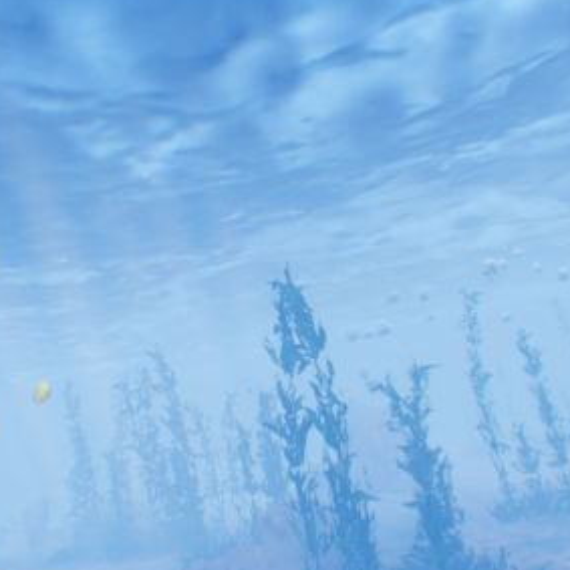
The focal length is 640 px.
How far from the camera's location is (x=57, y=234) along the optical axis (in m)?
24.6

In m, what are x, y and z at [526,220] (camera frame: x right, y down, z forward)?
(13.42, -3.53, 36.54)

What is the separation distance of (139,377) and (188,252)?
45.0 m

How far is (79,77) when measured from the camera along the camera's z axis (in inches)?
600

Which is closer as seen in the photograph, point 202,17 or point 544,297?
point 202,17

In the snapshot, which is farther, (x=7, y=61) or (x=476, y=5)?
(x=476, y=5)

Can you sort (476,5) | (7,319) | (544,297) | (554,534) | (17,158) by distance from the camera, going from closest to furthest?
(476,5)
(554,534)
(17,158)
(7,319)
(544,297)

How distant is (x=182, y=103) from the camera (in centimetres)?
1728

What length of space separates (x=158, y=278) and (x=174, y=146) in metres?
14.9

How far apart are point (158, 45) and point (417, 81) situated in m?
7.76

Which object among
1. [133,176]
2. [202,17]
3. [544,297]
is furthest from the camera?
[544,297]

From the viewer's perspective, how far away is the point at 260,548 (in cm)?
1805

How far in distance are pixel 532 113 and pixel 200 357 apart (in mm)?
47915

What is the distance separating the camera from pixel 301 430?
50.1ft

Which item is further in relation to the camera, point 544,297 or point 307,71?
point 544,297

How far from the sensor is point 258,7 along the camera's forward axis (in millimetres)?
14110

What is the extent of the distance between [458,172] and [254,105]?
11.6 meters

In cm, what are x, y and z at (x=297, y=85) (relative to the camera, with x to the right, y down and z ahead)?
(29, -533, 1757)

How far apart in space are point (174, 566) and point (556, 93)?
2036 cm

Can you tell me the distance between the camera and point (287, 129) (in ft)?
65.5

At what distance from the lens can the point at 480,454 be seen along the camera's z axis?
42769 mm

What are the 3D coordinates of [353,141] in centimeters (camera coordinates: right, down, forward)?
(225, -473, 2180)

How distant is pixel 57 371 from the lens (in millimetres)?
56645
